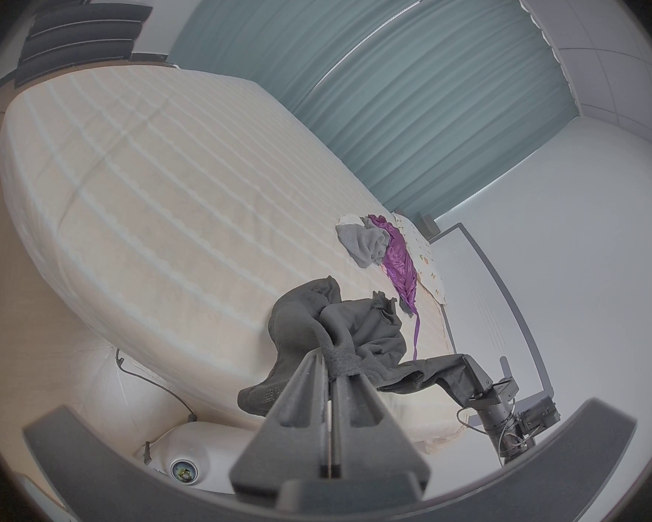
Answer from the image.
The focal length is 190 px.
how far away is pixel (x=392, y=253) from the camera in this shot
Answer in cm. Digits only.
75.9

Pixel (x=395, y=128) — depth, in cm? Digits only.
135.0

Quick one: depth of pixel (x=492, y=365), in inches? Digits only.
27.8

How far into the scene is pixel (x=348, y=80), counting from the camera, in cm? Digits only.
115.6

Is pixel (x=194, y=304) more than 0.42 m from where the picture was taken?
No

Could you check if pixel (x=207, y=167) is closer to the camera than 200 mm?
No

